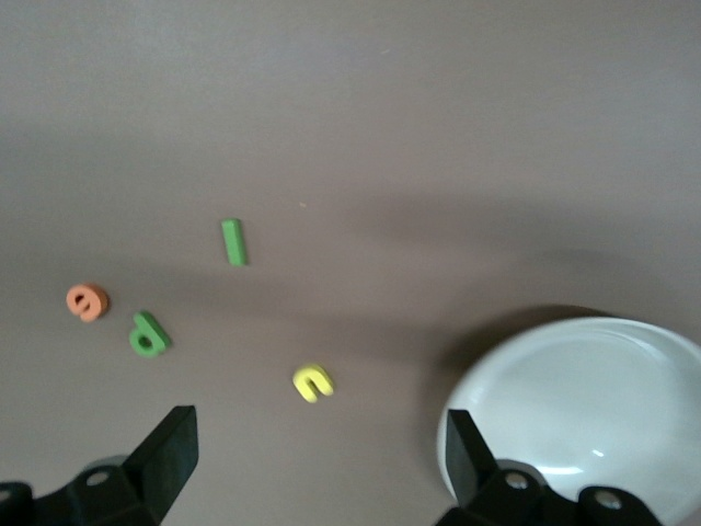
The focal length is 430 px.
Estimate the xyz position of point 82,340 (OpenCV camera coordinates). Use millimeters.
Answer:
(-208, 58, 323)

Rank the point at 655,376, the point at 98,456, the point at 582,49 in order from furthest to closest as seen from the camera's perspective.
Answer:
the point at 98,456, the point at 655,376, the point at 582,49

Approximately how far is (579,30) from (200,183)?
9.77 inches

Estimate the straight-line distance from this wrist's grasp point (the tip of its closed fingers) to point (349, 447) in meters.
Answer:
0.196

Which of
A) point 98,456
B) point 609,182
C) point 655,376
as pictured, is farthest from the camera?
point 98,456

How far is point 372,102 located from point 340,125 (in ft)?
0.080

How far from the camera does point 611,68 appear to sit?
0.246 meters

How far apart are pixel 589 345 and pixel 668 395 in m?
0.071

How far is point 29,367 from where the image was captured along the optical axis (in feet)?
1.094

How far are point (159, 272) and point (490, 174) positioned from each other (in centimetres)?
23.6

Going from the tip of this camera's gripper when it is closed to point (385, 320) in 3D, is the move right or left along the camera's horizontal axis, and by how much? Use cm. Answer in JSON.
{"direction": "right", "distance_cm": 3.3}

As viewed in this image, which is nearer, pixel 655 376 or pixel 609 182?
pixel 609 182

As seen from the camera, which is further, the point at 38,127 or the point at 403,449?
the point at 403,449

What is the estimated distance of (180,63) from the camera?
0.848 ft

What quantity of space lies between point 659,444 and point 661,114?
23.7cm

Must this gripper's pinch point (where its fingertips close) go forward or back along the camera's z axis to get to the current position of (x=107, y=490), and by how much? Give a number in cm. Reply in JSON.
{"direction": "back", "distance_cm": 6.3}

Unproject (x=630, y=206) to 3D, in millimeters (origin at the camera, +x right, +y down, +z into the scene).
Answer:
(177, -37, 269)

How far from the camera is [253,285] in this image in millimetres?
301

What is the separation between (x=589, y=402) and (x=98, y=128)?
39.1 cm

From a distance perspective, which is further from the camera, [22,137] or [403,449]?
[403,449]

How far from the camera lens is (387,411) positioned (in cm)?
32.7

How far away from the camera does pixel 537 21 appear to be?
24.1 centimetres

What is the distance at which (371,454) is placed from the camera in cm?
34.0

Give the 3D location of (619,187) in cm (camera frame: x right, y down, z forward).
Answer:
(16.9, -4.9, 26.6)

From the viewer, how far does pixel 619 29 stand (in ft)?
0.787

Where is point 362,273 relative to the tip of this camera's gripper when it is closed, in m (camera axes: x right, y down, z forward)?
(0.017, -0.054, 0.130)

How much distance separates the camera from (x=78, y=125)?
27.3 centimetres
